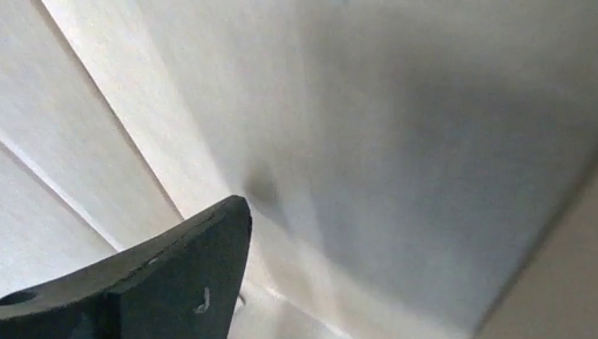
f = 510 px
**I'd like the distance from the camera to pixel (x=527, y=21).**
6.3 centimeters.

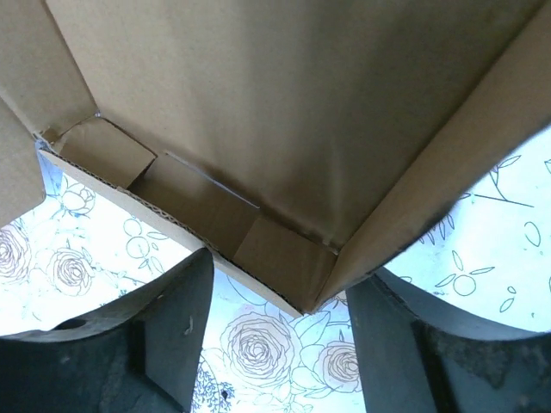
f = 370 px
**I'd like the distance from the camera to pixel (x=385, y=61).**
8.0 centimeters.

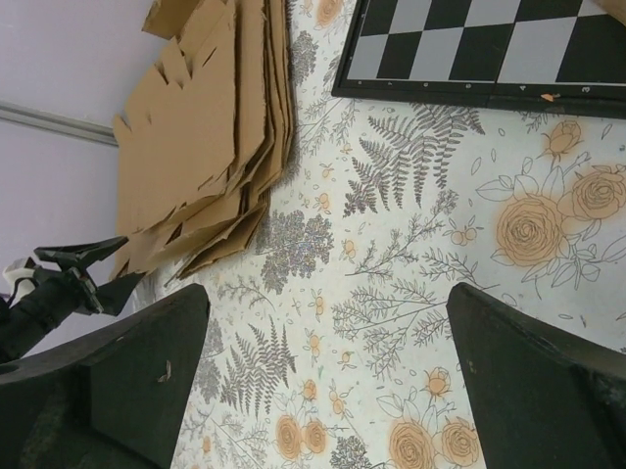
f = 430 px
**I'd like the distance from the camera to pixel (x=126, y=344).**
9.2 centimeters.

